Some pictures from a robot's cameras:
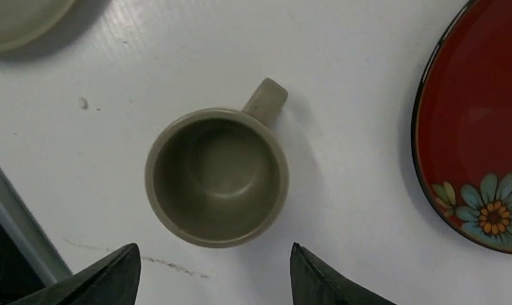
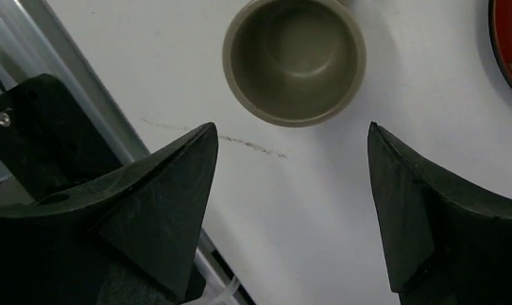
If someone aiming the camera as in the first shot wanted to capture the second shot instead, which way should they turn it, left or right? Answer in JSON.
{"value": "left"}
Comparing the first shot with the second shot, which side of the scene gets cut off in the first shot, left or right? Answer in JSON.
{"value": "left"}
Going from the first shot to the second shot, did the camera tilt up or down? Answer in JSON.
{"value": "down"}
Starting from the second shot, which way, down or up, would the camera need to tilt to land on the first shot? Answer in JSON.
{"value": "up"}
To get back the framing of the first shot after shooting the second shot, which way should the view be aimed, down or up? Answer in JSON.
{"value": "up"}
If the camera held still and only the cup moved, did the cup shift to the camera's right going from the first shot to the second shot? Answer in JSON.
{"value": "yes"}
